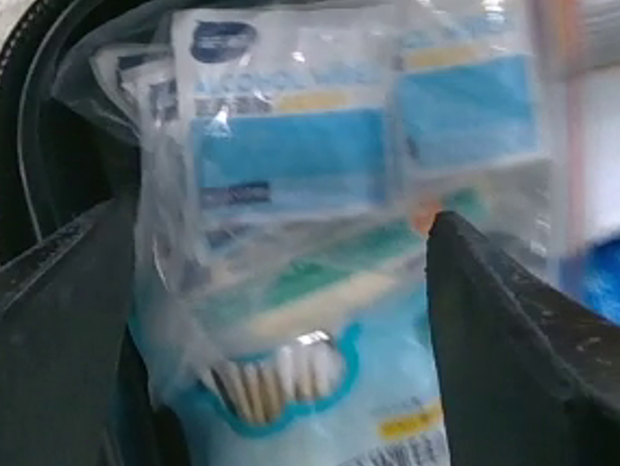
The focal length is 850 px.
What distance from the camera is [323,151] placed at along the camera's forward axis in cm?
19.2

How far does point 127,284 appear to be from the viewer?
0.487 ft

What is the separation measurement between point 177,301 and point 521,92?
0.094 meters

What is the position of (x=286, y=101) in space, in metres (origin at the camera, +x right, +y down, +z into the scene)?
(-0.005, -0.029, 0.188)

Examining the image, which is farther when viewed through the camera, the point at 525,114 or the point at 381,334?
the point at 381,334

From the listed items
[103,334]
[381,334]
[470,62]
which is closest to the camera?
[103,334]

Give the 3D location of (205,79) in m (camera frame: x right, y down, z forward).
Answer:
(-0.023, -0.034, 0.187)

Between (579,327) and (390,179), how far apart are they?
4.17 inches

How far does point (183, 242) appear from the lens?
0.197m

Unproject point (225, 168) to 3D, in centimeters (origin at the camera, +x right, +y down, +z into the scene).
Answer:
(-1.9, -1.5, 19.1)

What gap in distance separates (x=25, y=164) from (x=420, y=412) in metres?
0.138

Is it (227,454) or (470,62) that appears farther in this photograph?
(227,454)

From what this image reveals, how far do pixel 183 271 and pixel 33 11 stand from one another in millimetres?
85

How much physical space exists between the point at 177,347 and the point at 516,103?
0.104 m

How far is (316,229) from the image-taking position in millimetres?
202

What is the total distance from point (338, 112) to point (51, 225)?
7.2cm

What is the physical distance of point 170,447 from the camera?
0.242 metres

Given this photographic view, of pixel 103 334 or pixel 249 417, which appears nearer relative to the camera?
pixel 103 334

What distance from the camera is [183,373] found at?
229 mm

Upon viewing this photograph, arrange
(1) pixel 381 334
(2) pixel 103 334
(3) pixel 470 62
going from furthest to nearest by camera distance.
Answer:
(1) pixel 381 334, (3) pixel 470 62, (2) pixel 103 334

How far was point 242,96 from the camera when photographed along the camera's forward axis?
187 millimetres

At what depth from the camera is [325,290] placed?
21.3 centimetres

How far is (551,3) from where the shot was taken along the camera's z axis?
0.605 ft
